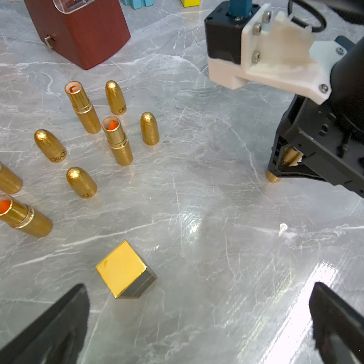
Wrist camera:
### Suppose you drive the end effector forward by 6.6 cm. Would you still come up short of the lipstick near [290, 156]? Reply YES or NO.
YES

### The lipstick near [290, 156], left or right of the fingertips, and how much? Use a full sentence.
The TCP must translate sideways to align with the lipstick near [290, 156], by 8.2 cm right.

